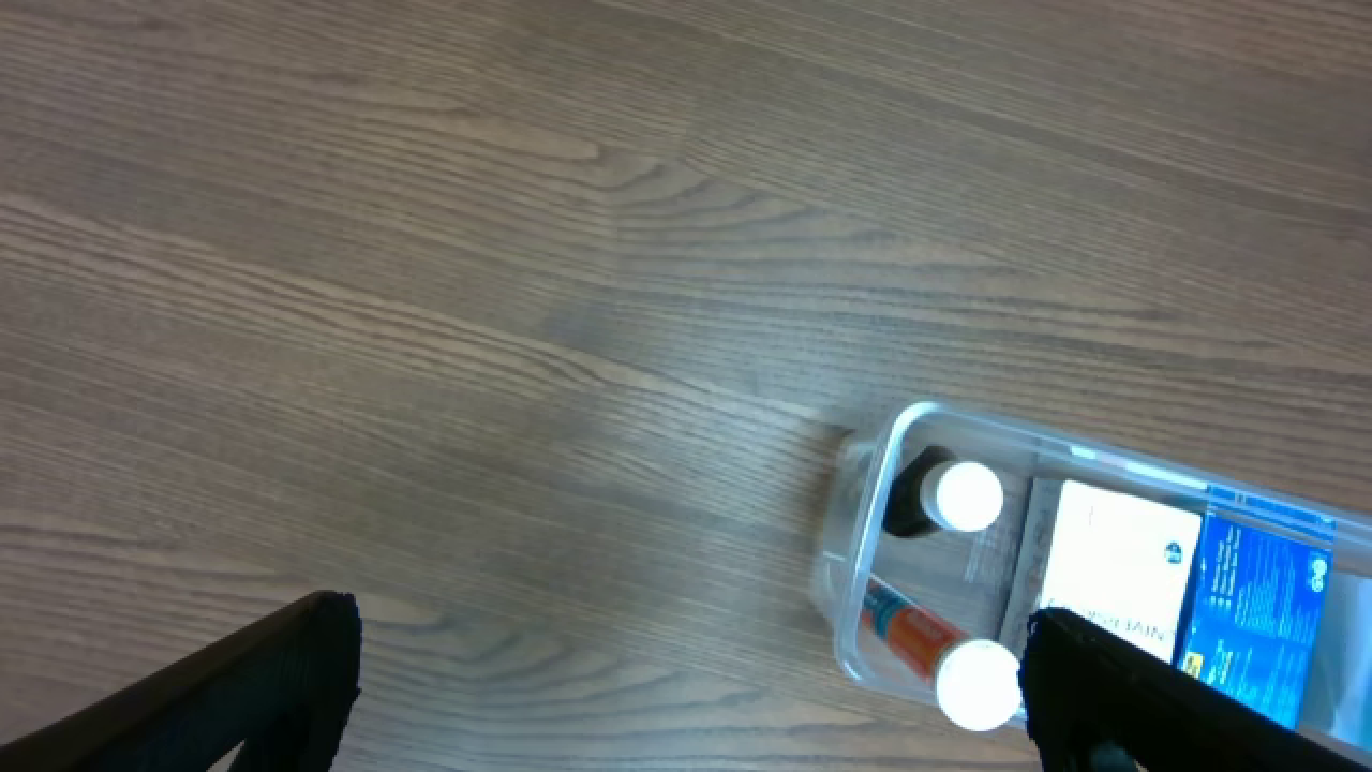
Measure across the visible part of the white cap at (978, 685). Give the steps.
Real size ≈ 3.4 cm
Edge pixels: (978, 640), (978, 730)
Size in pixels = 730 - 640 = 90 px
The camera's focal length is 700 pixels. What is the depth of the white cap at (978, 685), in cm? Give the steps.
Depth = focal length · real size / size in pixels = 700 · 3.4 / 90 = 26.4 cm
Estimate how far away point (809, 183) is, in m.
0.423
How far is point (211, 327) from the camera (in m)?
0.388
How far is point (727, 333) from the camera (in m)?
0.411
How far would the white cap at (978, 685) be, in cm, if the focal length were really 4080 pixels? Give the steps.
Depth = focal length · real size / size in pixels = 4080 · 3.4 / 90 = 154.1 cm
